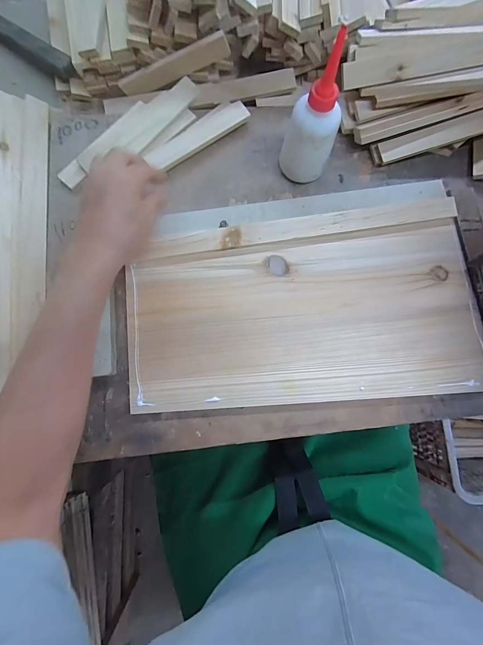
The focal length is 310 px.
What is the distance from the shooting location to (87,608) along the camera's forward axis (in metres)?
0.525

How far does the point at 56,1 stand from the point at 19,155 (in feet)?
0.920

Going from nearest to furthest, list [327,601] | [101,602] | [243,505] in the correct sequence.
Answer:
[327,601]
[243,505]
[101,602]

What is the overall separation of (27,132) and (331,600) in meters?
0.603

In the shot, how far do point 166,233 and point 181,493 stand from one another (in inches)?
13.68

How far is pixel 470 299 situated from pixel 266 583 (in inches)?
15.04

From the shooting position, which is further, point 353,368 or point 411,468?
point 411,468

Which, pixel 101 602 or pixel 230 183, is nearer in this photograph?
pixel 230 183

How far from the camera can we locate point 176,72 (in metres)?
0.413

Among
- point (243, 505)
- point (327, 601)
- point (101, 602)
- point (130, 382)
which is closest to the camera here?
point (327, 601)

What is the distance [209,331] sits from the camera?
0.377 meters

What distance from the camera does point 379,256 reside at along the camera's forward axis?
0.391 meters

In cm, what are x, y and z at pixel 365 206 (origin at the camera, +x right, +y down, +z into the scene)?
(15.9, -15.0, 39.3)

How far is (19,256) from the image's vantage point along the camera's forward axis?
15.02 inches

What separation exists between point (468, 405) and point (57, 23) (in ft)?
2.566

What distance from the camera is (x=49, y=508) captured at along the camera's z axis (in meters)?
0.246

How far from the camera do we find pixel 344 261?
15.41 inches

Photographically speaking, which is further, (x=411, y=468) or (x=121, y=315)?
(x=411, y=468)

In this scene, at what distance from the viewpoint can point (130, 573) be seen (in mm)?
900

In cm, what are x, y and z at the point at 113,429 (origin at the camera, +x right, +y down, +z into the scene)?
(-14.4, 12.0, 36.1)

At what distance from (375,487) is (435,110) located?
49.7cm

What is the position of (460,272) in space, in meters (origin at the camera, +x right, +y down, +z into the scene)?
(0.281, -0.064, 0.393)

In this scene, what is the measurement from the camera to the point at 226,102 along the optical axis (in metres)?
0.430
